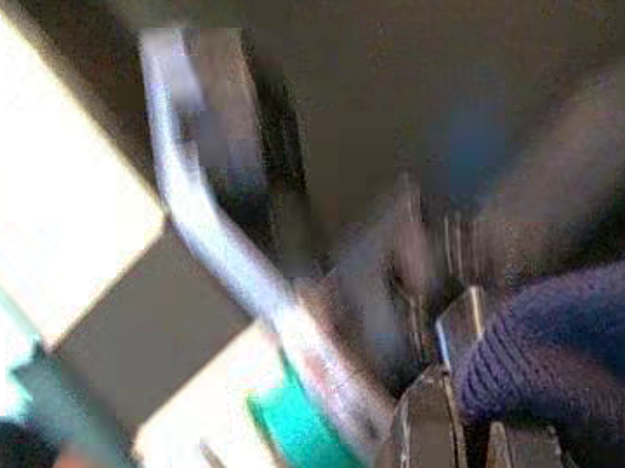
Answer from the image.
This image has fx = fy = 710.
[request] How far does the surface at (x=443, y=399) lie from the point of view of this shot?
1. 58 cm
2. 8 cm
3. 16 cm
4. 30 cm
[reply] 2
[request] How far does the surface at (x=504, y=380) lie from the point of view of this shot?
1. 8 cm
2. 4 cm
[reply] 1
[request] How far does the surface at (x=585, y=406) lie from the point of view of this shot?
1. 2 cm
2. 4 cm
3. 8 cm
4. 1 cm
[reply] 3
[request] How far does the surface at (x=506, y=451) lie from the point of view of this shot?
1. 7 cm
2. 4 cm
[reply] 1
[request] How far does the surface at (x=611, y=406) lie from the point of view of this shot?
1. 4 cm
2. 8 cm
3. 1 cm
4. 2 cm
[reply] 2
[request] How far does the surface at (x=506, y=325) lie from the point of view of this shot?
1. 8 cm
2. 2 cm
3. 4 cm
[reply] 1
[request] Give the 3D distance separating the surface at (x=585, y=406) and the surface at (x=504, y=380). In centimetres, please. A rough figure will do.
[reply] 1 cm
